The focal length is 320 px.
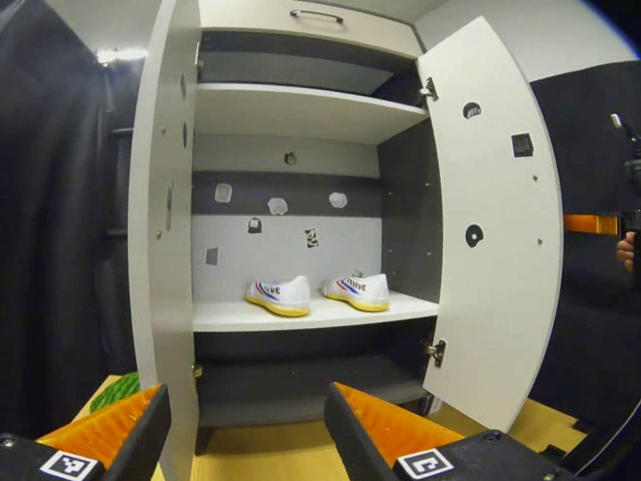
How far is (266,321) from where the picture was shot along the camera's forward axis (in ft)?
1.542

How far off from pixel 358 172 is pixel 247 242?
14.10 inches

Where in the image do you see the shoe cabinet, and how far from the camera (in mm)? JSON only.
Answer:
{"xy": [305, 108], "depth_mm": 586}

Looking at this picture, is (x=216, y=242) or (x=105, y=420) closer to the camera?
(x=105, y=420)

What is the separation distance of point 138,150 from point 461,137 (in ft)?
1.729

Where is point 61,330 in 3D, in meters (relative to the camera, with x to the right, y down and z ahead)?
(-0.719, 0.294, 0.612)

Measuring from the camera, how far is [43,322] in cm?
55.6

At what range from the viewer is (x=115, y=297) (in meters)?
0.828

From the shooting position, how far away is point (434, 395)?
21.09 inches

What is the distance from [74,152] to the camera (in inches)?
26.57

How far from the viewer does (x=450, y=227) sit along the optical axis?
557mm

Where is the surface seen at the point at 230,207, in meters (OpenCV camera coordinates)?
(-0.214, -0.092, 0.719)

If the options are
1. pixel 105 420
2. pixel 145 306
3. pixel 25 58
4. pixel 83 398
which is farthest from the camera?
pixel 83 398

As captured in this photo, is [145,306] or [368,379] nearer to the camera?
[145,306]

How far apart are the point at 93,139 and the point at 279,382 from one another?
3.237ft

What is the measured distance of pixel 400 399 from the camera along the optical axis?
0.552m

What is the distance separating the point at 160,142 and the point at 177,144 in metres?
0.087

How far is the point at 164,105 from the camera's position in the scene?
206 mm
